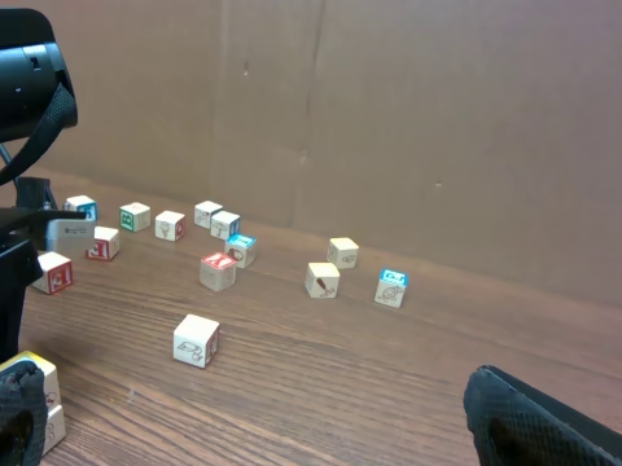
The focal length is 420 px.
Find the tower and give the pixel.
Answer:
(51,383)

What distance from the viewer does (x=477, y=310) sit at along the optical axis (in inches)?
20.52

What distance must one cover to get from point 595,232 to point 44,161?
91.0 cm

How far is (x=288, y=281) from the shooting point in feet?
1.668

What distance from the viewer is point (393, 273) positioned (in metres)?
0.501

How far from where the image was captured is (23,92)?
20.4 cm

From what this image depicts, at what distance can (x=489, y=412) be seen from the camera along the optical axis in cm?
9.0

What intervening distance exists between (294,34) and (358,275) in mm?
331

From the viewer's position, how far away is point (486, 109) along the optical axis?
0.543 m

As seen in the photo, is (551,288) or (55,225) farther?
(551,288)

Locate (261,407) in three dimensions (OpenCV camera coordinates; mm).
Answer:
(-40, 137, 327)

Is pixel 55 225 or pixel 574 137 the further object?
pixel 574 137

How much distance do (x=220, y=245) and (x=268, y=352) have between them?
21.8 cm

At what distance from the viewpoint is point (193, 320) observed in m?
0.362

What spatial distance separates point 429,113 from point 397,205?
13.0 cm

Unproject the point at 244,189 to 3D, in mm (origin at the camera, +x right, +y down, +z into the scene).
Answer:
(-107, -69, 659)

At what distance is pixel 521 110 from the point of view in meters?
0.535

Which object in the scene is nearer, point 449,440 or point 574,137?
point 449,440
